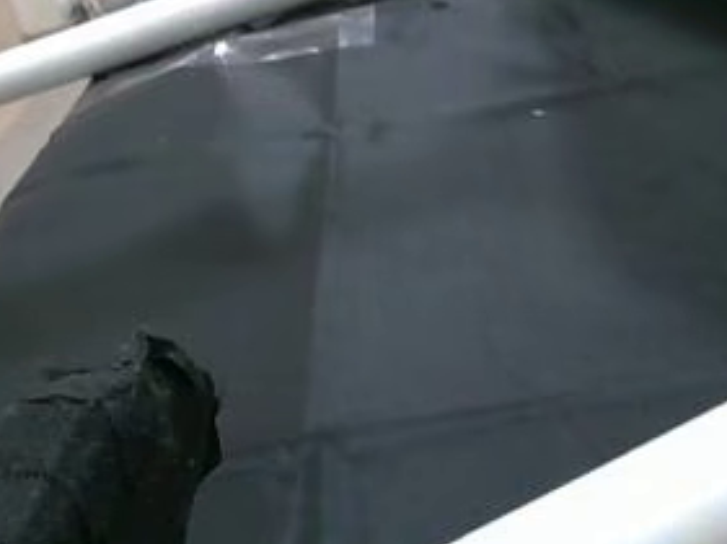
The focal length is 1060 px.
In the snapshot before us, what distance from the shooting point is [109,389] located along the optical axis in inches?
3.48

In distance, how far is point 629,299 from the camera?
0.300 m

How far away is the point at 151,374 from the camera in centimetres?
9.4

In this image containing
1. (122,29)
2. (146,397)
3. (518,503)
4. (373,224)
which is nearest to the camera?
(146,397)

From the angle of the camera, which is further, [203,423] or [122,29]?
[122,29]

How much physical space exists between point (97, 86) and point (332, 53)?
13.9 cm

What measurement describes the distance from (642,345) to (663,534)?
96mm

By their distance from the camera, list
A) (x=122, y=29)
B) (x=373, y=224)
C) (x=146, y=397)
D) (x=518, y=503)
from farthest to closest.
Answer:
(x=122, y=29)
(x=373, y=224)
(x=518, y=503)
(x=146, y=397)

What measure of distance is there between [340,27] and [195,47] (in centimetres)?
12.2

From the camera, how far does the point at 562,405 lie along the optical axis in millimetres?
266

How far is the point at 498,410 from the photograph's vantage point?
0.885 feet

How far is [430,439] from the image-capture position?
10.47 inches

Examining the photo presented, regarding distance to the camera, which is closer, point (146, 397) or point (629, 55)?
point (146, 397)

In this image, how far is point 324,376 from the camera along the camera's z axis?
0.989ft

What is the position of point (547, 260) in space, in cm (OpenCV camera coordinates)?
(5.8, -0.3, 33.0)

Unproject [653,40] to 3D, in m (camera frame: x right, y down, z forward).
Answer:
(0.133, -0.106, 0.472)

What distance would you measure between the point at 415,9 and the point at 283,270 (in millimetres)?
271

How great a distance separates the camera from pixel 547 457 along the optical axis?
0.250 m

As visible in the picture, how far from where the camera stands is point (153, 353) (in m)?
0.099

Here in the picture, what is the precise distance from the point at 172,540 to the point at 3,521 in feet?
0.084

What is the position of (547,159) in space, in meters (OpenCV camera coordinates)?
(0.070, -0.042, 0.394)

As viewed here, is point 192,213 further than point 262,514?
Yes

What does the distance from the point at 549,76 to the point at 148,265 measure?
19.5 cm
